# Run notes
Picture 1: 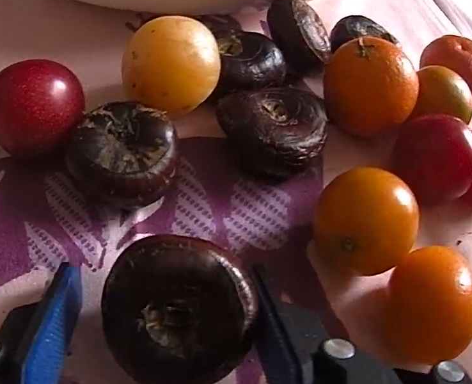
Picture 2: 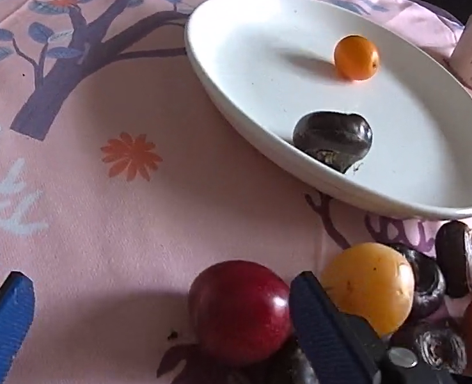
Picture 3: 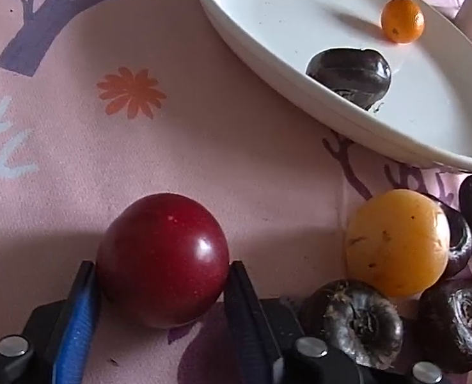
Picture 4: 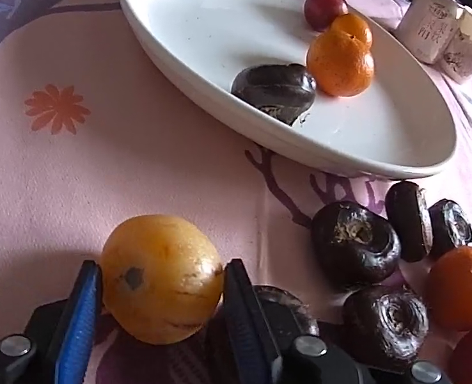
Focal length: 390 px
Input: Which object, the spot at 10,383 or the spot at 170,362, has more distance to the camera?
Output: The spot at 170,362
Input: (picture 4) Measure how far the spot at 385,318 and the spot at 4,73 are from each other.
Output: Approximately 0.215 m
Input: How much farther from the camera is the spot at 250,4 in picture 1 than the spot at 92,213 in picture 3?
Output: 0.048 m
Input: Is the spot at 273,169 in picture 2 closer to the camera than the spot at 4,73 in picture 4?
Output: No
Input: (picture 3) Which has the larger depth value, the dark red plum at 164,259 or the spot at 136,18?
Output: The spot at 136,18
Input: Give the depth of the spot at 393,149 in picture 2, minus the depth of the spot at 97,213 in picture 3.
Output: 0.124 m
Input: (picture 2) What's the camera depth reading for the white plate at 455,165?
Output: Approximately 0.266 m
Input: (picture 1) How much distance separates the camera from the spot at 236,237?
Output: Approximately 0.140 m
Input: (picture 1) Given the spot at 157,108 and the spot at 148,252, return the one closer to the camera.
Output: The spot at 148,252
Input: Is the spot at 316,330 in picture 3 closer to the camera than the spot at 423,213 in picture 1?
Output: Yes
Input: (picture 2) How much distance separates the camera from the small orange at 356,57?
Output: Approximately 0.292 m
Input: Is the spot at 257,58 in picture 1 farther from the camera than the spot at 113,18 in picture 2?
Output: No
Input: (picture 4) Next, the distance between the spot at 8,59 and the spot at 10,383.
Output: Approximately 0.181 m
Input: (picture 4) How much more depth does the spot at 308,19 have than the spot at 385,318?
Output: Approximately 0.175 m
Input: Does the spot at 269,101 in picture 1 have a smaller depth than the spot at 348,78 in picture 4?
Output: Yes
